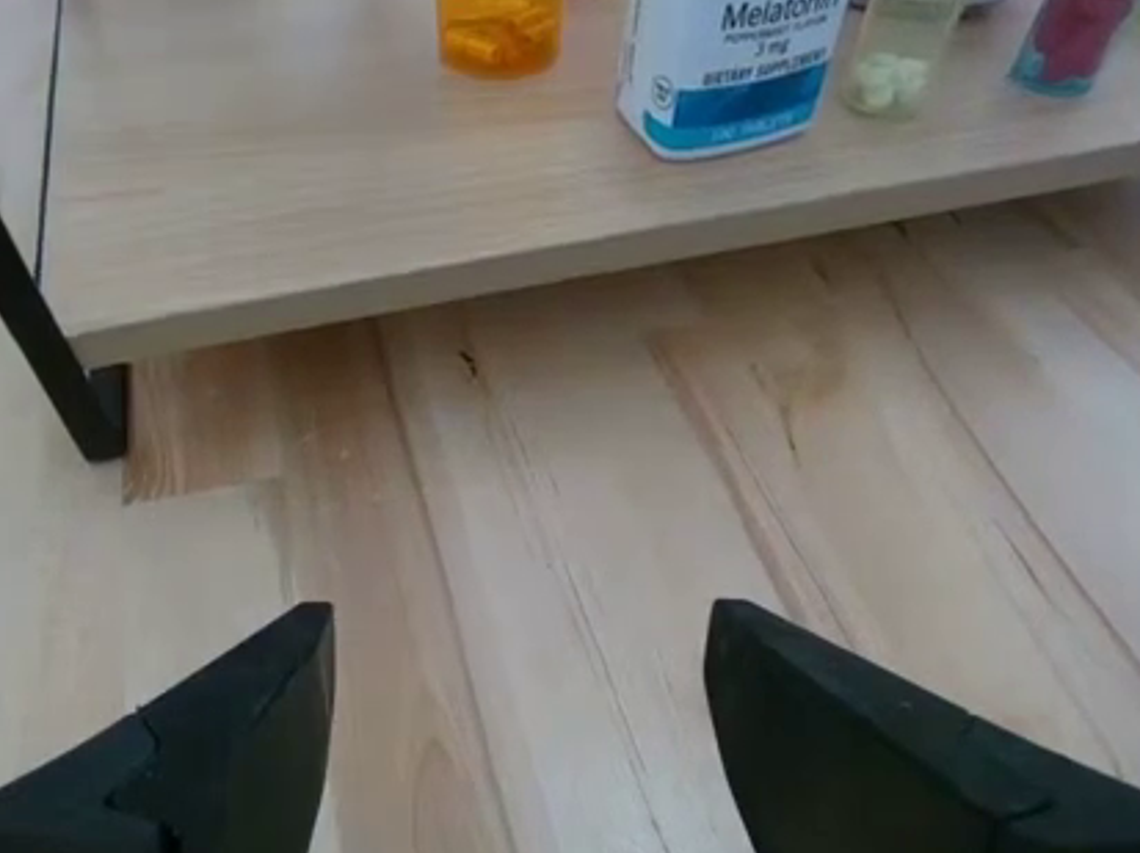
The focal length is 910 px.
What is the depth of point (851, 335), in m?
0.271
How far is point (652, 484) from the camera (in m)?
0.240
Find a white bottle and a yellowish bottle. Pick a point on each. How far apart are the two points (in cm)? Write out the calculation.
White bottle: at (727, 45), depth ≈ 21.7 cm
Yellowish bottle: at (481, 40), depth ≈ 27.2 cm
Offset across the image ≈ 6.4 cm
Depth offset = 27.2 − 21.7 = 5.5 cm
Total distance = √(offset across the image² + depth offset²) = √(6.4² + 5.5²) = 8.4 cm
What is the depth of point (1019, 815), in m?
0.059
